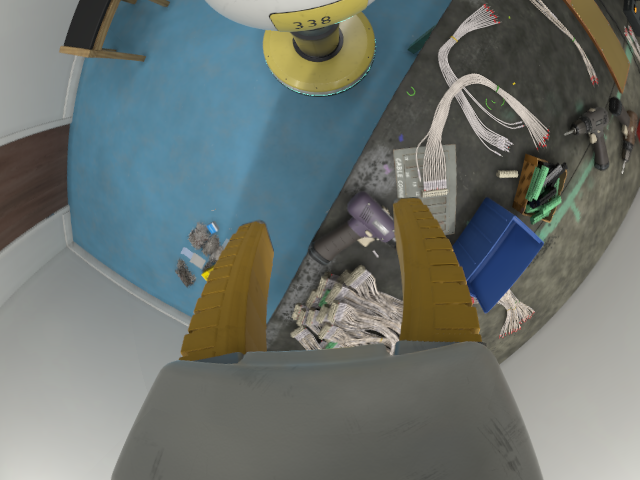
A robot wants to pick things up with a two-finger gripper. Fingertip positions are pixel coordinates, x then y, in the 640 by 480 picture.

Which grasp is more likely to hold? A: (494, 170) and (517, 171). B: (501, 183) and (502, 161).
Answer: B

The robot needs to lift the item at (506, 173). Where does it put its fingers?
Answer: [[501, 182], [503, 162]]

